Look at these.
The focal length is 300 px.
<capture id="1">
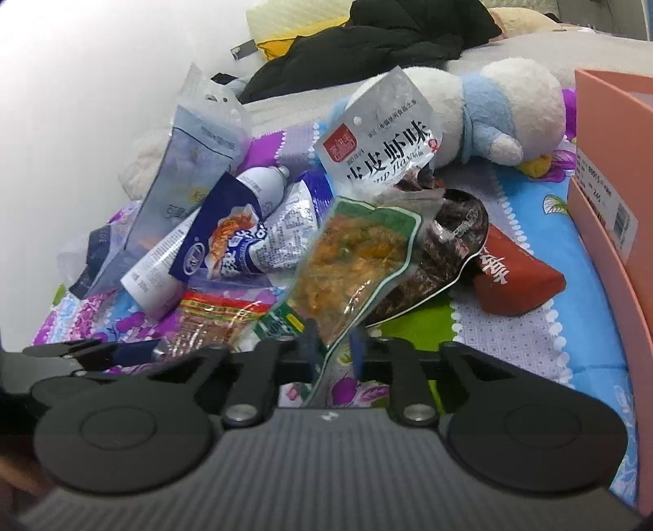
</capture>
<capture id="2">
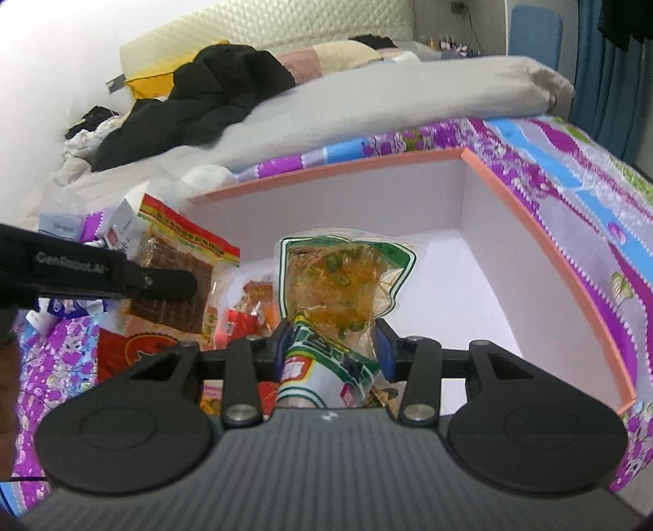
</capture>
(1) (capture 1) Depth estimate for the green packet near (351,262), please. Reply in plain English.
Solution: It's roughly 18.2 centimeters from the lens.
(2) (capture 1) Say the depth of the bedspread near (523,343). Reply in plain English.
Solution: Looks like 13.6 centimeters.
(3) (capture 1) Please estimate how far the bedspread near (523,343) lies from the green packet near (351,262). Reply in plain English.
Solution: My estimate is 11.2 centimeters.
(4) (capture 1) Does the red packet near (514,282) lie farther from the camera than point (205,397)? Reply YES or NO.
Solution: YES
